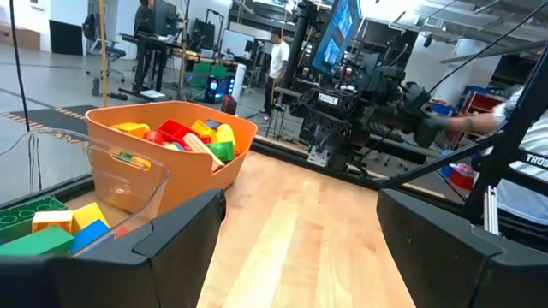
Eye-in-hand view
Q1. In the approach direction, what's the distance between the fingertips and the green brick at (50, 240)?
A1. 12.3 centimeters

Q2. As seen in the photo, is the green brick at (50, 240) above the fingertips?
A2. no

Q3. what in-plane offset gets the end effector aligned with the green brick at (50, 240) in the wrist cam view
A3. left: 22.8 centimeters, then down: 11.1 centimeters

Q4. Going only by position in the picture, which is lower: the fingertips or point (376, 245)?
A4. point (376, 245)

